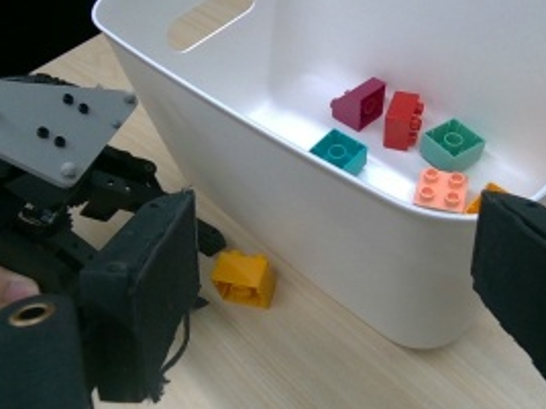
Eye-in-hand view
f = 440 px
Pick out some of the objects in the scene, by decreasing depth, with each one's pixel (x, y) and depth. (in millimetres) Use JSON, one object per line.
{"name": "red toy block", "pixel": [359, 106], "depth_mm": 340}
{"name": "teal toy block", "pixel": [339, 149], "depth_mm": 323}
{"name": "red toy block", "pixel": [404, 112], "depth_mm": 323}
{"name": "teal toy block", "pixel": [451, 145], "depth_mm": 312}
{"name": "red toy block", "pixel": [434, 190], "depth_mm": 291}

